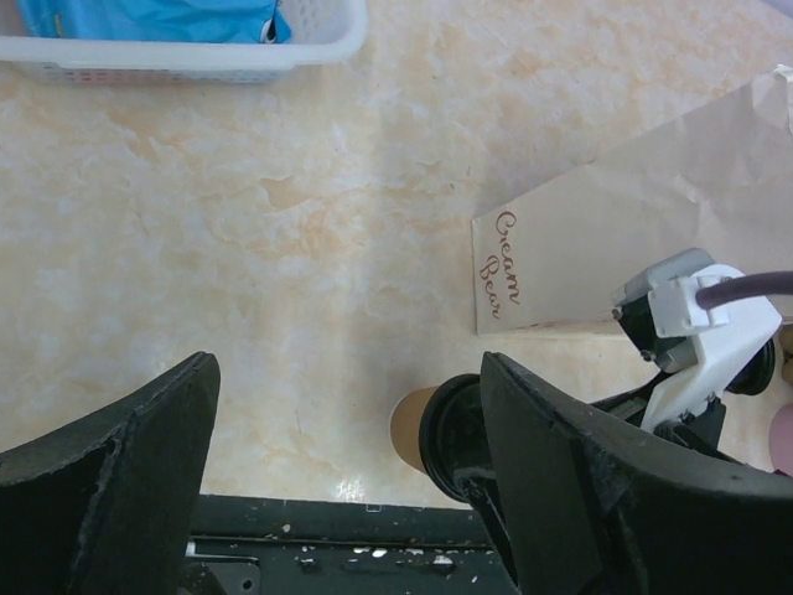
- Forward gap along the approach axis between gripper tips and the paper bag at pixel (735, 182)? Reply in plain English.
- It's 15.0 centimeters.
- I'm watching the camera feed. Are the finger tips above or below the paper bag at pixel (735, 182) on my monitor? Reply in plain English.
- In the image, the finger tips are below the paper bag at pixel (735, 182).
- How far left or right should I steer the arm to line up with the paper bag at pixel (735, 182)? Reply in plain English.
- 20.8 centimeters to the right, more or less.
